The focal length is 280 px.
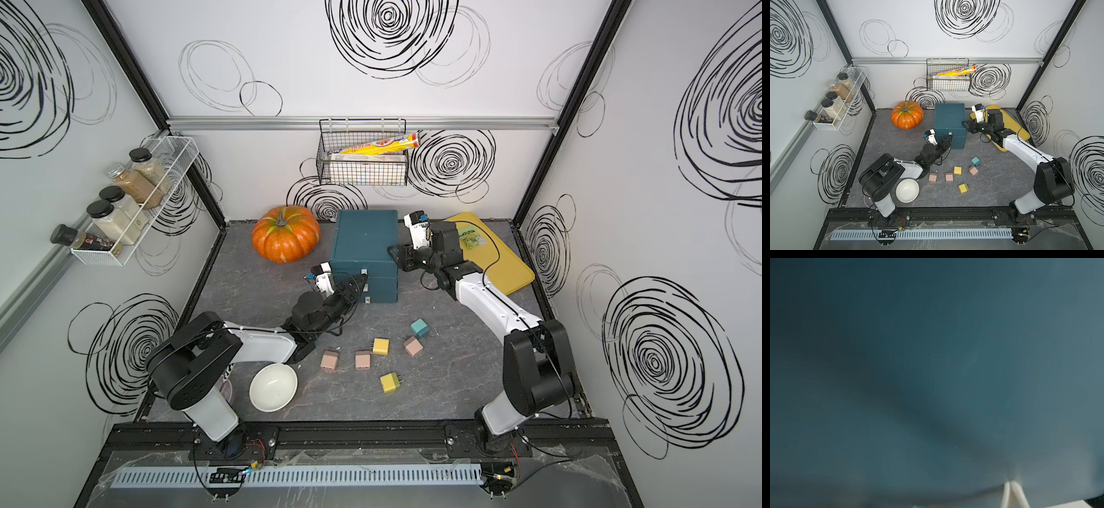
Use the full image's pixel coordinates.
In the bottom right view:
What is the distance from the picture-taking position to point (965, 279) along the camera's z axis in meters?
0.039

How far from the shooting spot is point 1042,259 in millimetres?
36

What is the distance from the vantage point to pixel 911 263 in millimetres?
39

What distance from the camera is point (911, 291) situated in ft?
0.133

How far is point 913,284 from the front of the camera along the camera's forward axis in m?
0.040

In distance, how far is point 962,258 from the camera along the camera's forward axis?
0.124 feet

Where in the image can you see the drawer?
(902,337)

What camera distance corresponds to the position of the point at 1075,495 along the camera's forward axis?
0.450 ft

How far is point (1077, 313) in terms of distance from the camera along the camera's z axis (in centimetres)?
4.0

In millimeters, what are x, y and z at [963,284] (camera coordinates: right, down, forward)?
(4, -13, 39)
